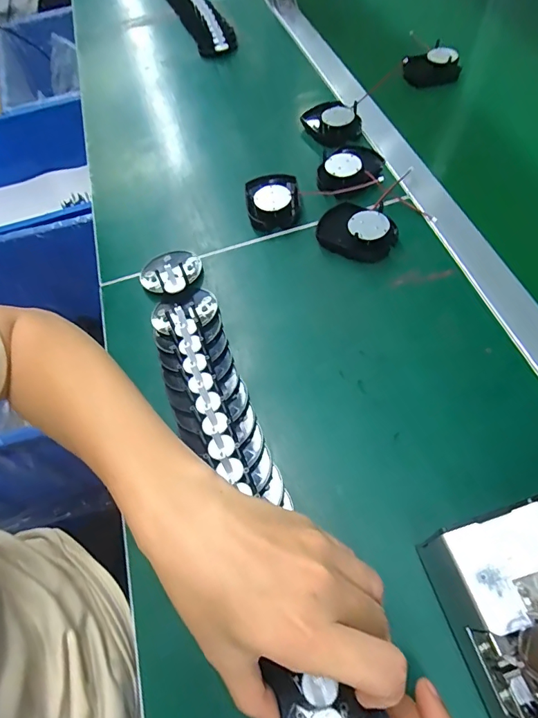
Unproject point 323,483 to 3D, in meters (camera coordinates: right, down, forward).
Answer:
(0.042, 0.095, 0.322)

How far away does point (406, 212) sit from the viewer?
44.9 cm

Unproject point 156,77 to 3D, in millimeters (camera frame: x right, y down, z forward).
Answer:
(-174, -436, 658)

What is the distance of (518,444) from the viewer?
312 mm

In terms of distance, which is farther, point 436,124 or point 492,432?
point 436,124

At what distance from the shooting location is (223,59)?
0.662 metres

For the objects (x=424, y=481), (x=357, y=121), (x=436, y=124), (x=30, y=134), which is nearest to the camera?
(x=424, y=481)

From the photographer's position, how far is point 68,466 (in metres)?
0.658

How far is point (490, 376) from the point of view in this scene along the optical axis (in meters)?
0.346

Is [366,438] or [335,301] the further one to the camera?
[335,301]

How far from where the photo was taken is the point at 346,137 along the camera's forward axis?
1.725 feet

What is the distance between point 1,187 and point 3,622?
3.660ft

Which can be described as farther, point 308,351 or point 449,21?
point 449,21

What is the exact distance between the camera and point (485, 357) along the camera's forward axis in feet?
1.167

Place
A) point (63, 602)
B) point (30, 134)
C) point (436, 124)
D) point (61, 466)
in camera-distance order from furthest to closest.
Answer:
point (436, 124), point (30, 134), point (61, 466), point (63, 602)

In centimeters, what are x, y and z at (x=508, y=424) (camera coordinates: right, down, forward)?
(18.2, 5.0, 32.3)

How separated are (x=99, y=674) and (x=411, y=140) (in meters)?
1.291

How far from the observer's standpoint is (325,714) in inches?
9.26

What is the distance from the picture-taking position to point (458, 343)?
0.368 meters

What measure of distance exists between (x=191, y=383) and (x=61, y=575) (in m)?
0.214

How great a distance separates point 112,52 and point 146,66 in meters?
0.098

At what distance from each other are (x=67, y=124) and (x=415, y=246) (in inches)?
37.75

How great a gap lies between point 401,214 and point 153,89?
45.3 cm
